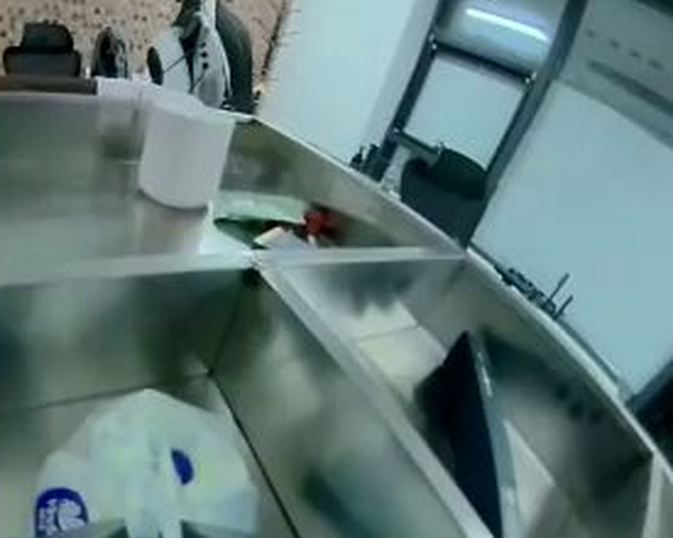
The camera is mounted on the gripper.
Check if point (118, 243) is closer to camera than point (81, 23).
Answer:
yes
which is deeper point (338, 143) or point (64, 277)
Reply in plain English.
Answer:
Of the pair point (338, 143) and point (64, 277), the one farther out is point (338, 143).
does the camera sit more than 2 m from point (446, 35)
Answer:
yes
